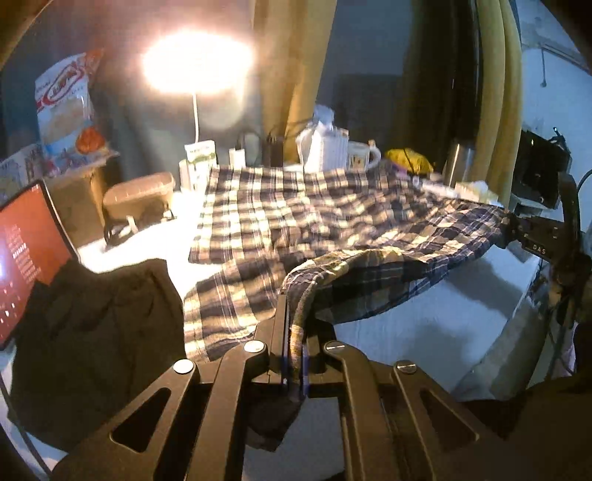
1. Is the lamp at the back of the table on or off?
Switched on
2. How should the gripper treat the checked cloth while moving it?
Grip it firmly and lift slowly
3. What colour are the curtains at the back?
The curtains are yellow.
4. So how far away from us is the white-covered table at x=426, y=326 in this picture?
around 22.6 centimetres
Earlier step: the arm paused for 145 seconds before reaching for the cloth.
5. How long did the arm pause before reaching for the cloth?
The arm paused for 145 seconds.
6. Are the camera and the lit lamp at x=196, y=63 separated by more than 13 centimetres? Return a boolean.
true
